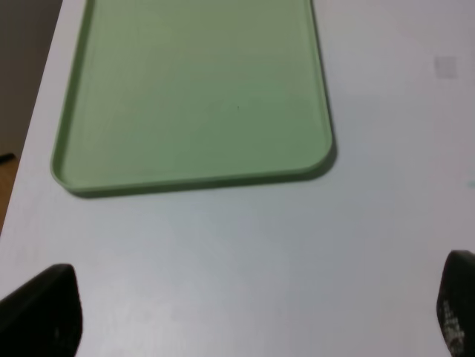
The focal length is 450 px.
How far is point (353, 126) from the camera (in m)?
0.421
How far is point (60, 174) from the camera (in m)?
0.419
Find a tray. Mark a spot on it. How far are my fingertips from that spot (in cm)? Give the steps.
Where the fingertips would meet: pixel (253, 291), depth ≈ 12.4 cm
Tray: pixel (193, 97), depth ≈ 45.4 cm
Forward = object depth - fingertip depth = 45.4 - 12.4 = 33.0 cm
Right of the fingertips ≈ -5.1 cm
Down from the fingertips ≈ -11.5 cm
Distance = √(forward² + right² + down²) = √(33.0² + (-5.1)² + (-11.5)²) = 35.3 cm
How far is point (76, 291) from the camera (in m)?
0.125
